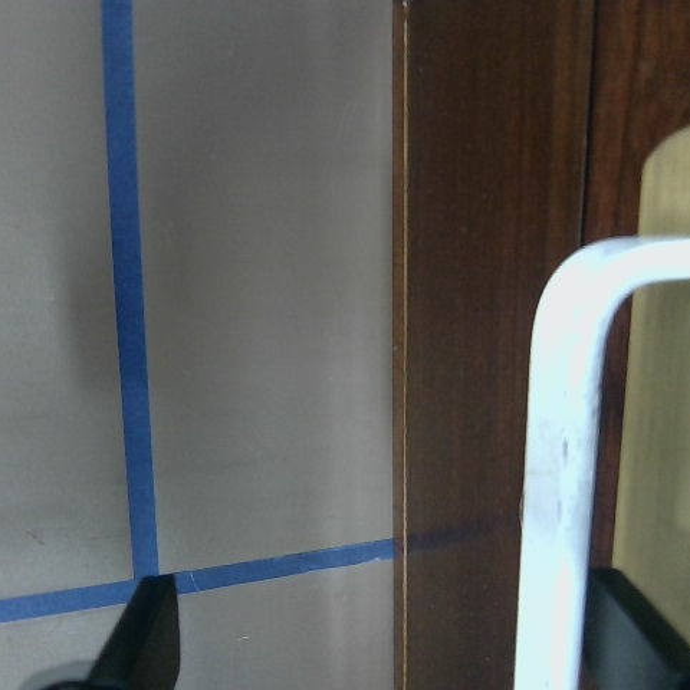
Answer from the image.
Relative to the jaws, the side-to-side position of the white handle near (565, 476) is 3 cm right.
